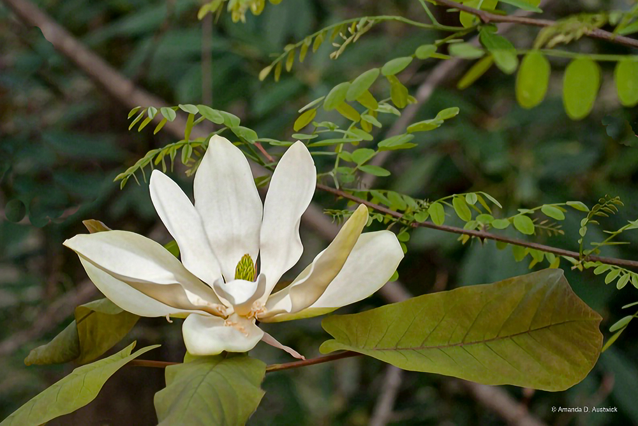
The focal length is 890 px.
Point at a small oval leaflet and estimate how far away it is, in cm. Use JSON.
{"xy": [580, 87], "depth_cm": 39.9}
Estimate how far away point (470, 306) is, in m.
0.460
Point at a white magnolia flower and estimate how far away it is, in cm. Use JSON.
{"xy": [233, 253], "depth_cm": 49.3}
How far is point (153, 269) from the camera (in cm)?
46.5
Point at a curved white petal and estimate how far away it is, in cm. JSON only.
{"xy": [143, 267], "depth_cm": 46.2}
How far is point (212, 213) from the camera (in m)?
0.487
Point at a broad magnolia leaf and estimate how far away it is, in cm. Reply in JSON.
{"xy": [482, 332], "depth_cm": 45.7}
